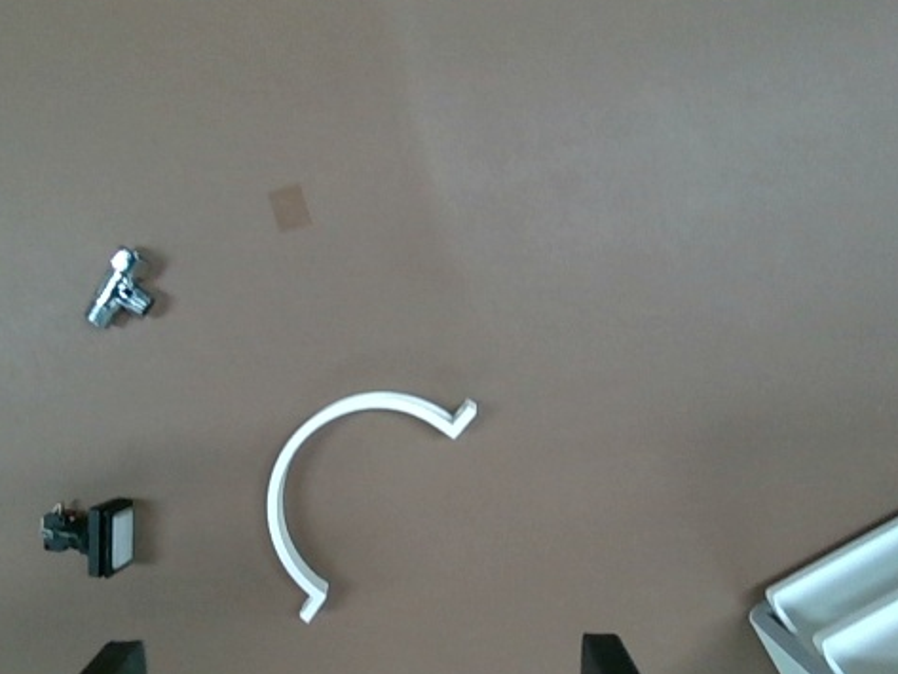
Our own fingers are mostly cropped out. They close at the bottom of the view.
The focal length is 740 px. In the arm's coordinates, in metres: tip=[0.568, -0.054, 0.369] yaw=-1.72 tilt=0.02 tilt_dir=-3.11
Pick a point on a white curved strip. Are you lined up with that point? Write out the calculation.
White curved strip: at (452, 424)
Where the gripper would land: (398, 410)
Offset right in the picture ≈ 0.037 m
Offset up in the picture ≈ -0.010 m
Picture right, in the arm's axes = (cos(yaw), sin(yaw)) = (cos(-1.72), sin(-1.72)) = (-0.149, -0.989)
Picture up, in the arm's axes = (-sin(yaw), cos(yaw)) = (0.989, -0.149)
Move = offset right × picture right + offset up × picture up = 0.037 × (-0.149, -0.989) + (-0.010) × (0.989, -0.149) = (-0.015, -0.035) m
Target = tip + move = (0.568, -0.054) + (-0.015, -0.035) = (0.553, -0.089) m
Distance to move = √((-0.015)² + (-0.035)²) = 0.038 m
Lined up (within 0.02 m)? 0.038 ≥ 0.02, so no
